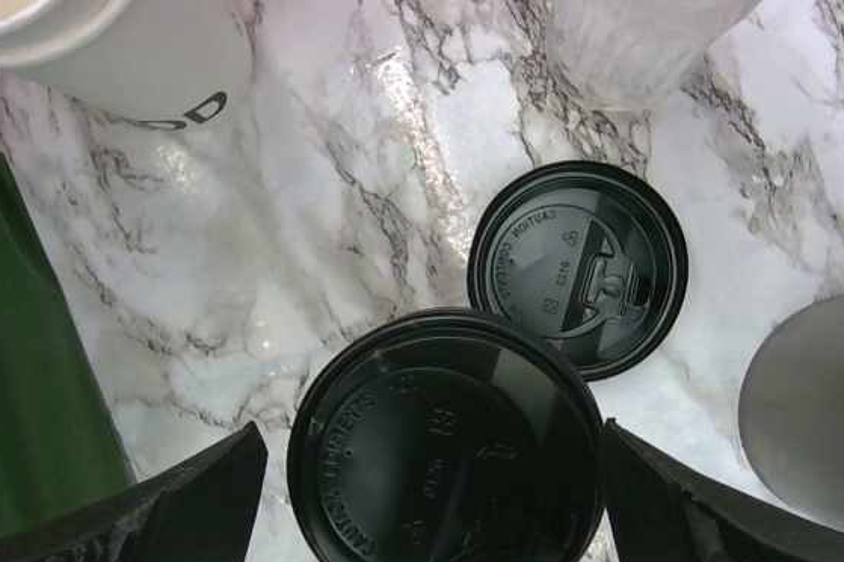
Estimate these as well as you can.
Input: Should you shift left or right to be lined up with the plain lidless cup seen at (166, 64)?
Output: left
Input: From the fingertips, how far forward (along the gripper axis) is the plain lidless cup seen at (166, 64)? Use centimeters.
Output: 12
